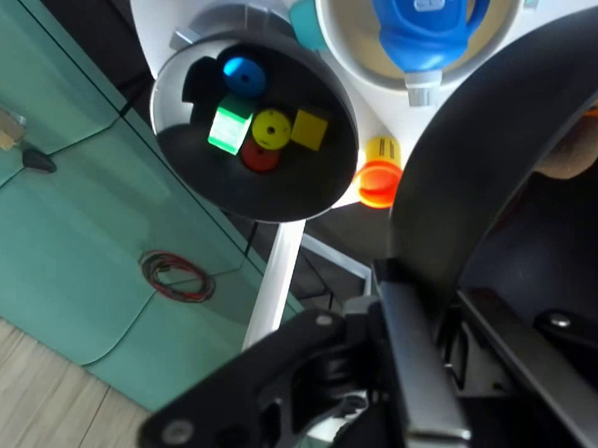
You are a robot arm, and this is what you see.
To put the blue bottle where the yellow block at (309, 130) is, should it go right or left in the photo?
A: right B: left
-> B
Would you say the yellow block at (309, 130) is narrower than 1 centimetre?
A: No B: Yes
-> A
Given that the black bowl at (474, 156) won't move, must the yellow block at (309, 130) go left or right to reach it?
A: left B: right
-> B
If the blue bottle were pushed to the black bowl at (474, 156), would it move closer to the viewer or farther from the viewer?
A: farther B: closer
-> B
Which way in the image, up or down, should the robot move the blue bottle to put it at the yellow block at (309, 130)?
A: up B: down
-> B
